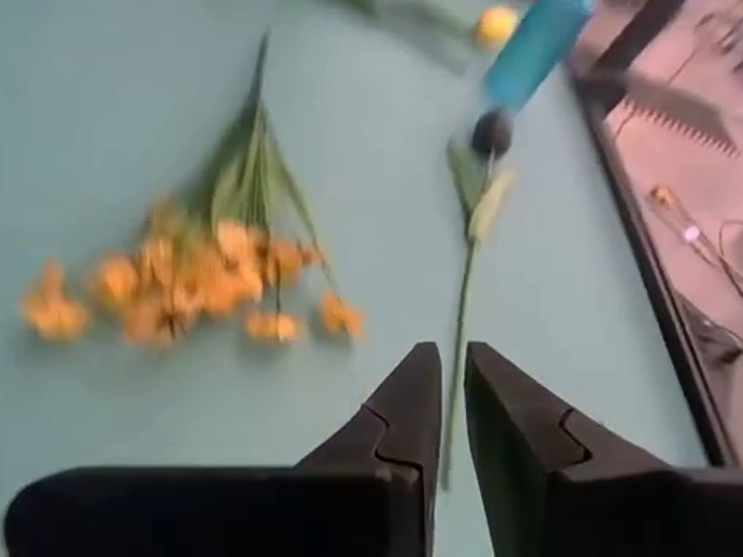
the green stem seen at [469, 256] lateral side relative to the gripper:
Right
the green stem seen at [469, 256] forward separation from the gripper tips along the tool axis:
26.3 centimetres
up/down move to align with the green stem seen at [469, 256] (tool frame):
Down 6.0 centimetres
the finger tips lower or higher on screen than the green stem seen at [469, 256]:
Lower
